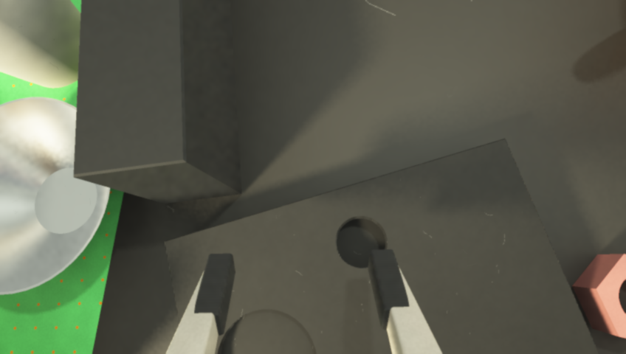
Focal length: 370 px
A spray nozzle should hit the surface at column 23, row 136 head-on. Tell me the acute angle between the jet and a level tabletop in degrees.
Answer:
43
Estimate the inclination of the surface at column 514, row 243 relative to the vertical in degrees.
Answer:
90
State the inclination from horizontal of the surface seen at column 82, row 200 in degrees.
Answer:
0
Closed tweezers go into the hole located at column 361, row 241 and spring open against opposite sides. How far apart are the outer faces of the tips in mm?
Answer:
22
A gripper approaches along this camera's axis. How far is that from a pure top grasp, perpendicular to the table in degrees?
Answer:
14
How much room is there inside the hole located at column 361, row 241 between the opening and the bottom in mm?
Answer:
11
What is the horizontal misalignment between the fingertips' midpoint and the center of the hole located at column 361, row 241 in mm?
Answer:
23
